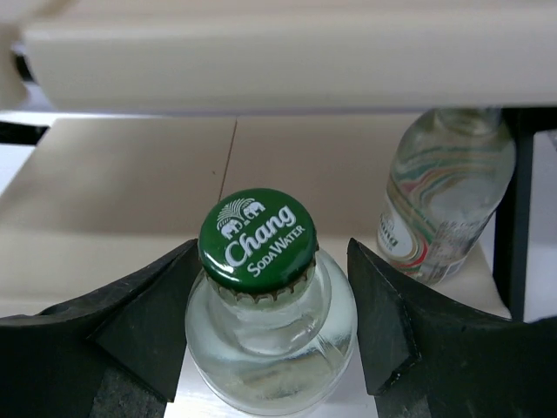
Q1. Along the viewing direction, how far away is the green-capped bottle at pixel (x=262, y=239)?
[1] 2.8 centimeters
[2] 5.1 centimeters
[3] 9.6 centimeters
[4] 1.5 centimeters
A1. [3] 9.6 centimeters

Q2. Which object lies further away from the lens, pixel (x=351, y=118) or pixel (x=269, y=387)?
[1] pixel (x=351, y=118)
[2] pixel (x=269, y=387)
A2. [1] pixel (x=351, y=118)

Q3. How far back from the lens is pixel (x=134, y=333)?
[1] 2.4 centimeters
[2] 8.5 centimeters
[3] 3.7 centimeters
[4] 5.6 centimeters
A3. [2] 8.5 centimeters

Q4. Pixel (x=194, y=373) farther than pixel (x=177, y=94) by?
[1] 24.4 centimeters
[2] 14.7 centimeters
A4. [2] 14.7 centimeters

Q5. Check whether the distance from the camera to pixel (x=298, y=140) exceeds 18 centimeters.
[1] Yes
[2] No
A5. [1] Yes

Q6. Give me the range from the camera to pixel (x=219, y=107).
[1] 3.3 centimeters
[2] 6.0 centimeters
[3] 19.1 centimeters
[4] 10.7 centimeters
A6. [4] 10.7 centimeters

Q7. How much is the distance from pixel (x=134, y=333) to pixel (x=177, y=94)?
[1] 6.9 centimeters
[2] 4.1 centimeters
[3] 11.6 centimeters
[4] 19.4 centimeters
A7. [1] 6.9 centimeters

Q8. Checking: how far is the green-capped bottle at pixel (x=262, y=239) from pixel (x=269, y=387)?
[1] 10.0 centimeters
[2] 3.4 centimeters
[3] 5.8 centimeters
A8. [3] 5.8 centimeters

